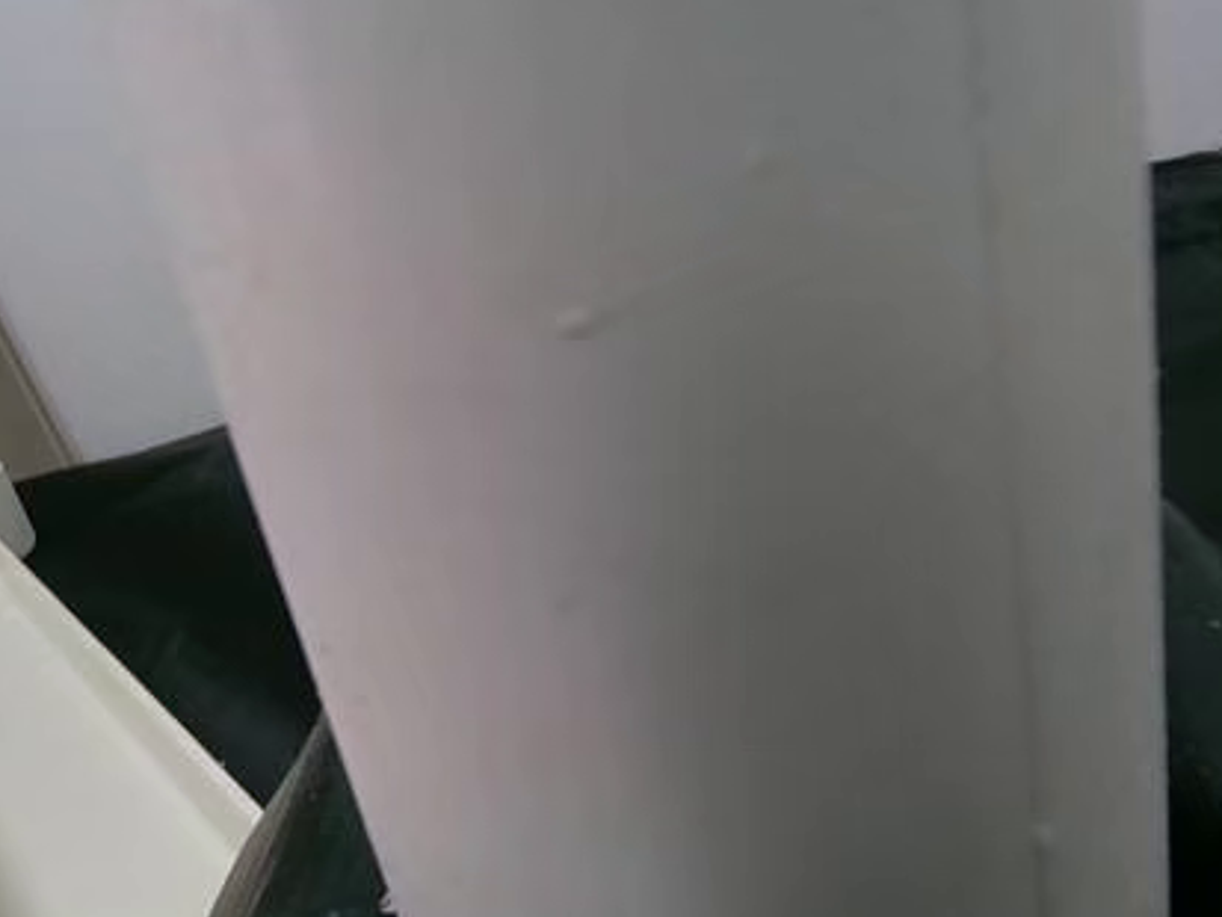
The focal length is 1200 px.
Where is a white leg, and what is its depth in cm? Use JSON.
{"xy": [640, 143], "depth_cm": 4.8}
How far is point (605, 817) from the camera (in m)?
0.05
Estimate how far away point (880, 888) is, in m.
0.06
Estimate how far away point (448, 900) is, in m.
0.06
